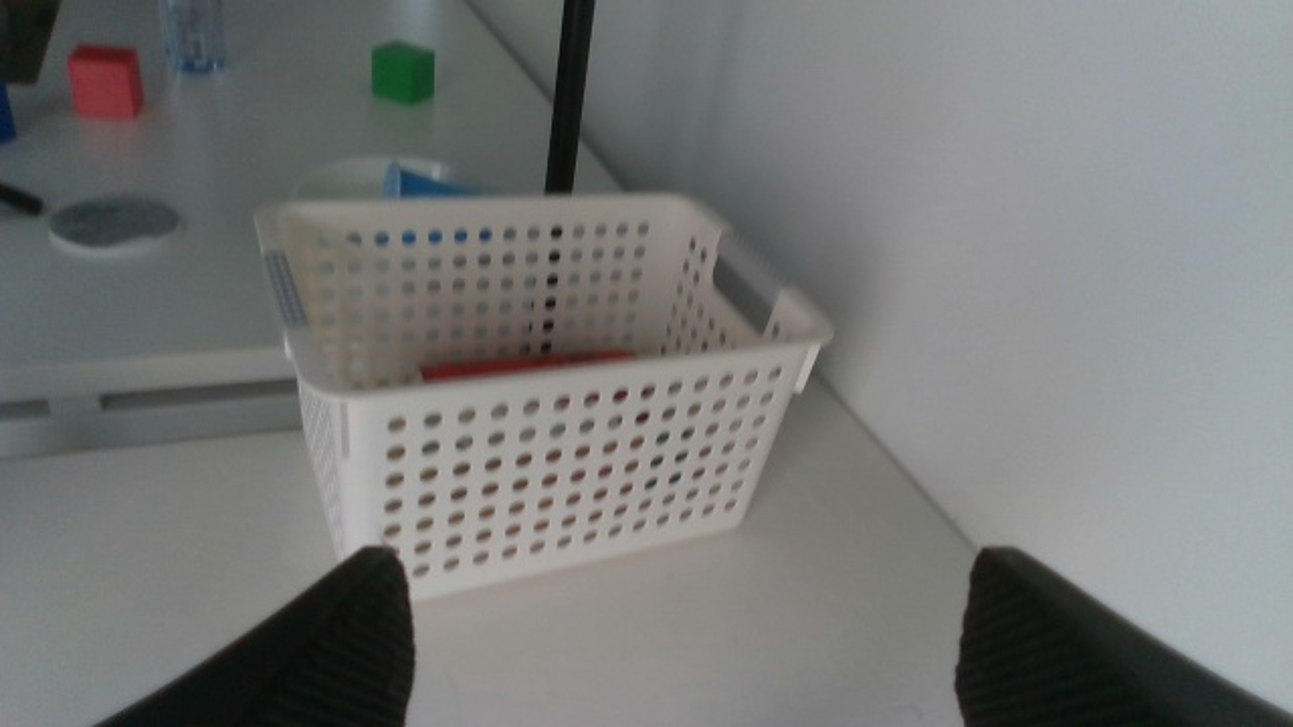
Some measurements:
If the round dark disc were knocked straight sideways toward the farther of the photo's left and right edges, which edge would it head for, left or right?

Right

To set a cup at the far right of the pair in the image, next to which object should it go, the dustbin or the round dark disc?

The dustbin

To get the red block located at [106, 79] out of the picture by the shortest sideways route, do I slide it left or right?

Left

